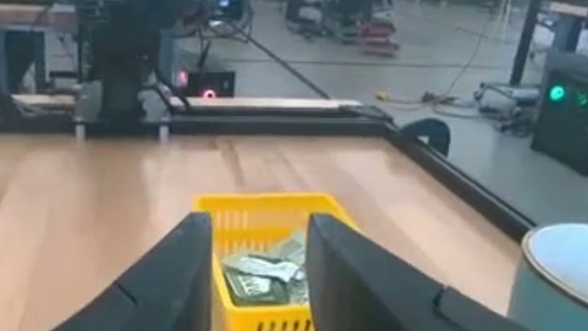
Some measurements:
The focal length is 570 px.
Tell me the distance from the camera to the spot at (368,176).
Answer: around 26.9 inches
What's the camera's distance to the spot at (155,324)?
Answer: around 2.4 inches
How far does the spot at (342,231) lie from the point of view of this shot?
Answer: around 3.9 inches
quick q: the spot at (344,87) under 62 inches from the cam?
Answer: no
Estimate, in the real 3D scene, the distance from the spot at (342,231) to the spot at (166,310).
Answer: around 1.6 inches
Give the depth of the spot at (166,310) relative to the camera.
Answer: around 2.6 inches
